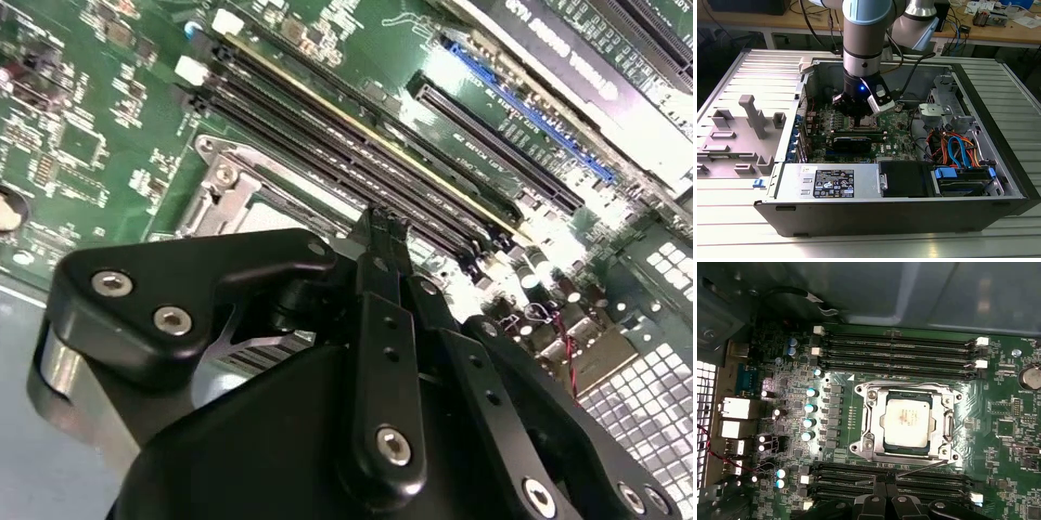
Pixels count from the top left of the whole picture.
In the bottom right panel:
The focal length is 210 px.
Estimate the distance between the camera and the spot at (973, 365). Answer in inches. Number only. 7.4
Depth check: is the spot at (858, 308) in front of the spot at (974, 274) from the camera's point of view? no
closest to cam between the spot at (940, 288) and the cpu cover at pixel (875, 415)? spot at (940, 288)
